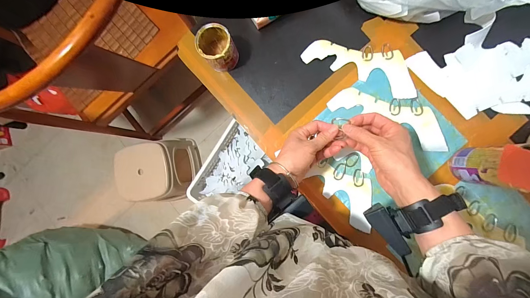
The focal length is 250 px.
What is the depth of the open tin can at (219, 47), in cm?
47.2
